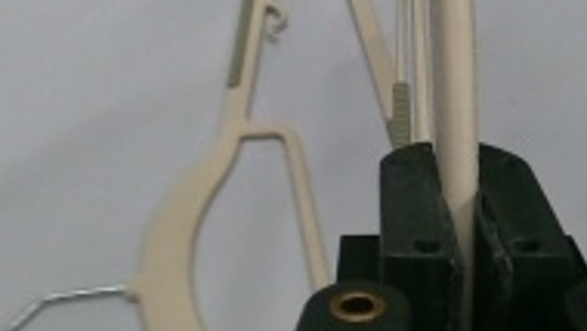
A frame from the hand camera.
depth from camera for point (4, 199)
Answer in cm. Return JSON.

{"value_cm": 27.9}

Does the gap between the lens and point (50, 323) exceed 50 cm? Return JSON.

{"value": false}

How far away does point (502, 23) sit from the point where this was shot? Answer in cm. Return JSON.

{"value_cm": 38.1}

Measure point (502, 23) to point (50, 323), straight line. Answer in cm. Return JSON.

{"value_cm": 28.3}

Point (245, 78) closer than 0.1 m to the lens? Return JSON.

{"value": false}

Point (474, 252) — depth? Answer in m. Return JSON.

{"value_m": 0.089}

